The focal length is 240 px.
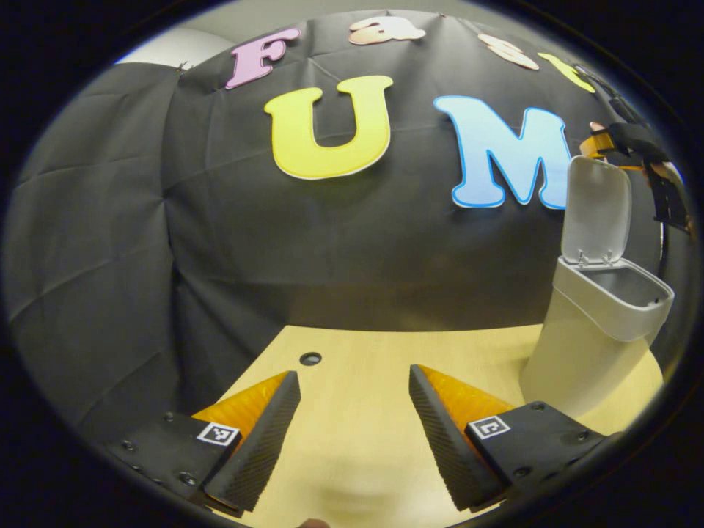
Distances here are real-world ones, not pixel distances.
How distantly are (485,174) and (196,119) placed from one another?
35.83 inches

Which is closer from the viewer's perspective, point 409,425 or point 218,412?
point 218,412

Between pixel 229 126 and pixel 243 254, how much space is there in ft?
1.490

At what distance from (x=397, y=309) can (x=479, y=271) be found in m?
0.228

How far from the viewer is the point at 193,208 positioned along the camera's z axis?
605mm

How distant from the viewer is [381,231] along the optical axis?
1.723ft

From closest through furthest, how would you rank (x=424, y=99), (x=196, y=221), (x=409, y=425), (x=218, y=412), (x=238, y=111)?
1. (x=218, y=412)
2. (x=409, y=425)
3. (x=424, y=99)
4. (x=238, y=111)
5. (x=196, y=221)

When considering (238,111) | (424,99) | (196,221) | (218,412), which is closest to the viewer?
(218,412)

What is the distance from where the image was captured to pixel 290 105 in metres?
0.471

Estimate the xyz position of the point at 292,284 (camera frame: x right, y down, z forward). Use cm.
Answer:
(-15.8, 6.3, 61.0)

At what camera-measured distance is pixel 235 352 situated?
2.386 feet

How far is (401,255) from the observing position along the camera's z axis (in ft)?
1.741

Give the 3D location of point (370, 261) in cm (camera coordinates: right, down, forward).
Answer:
(4.4, -0.7, 54.9)

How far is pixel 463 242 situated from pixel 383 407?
1.423 ft

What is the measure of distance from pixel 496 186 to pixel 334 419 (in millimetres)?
645

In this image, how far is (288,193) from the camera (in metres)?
0.541

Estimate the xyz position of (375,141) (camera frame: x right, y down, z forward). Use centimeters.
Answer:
(5.3, -31.3, 46.2)

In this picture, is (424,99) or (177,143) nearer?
(424,99)

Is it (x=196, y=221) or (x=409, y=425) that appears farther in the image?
(x=196, y=221)

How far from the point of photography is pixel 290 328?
674 mm

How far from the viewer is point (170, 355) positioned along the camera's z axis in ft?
1.845

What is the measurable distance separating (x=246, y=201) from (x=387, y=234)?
1.258 ft

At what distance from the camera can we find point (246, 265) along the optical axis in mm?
622
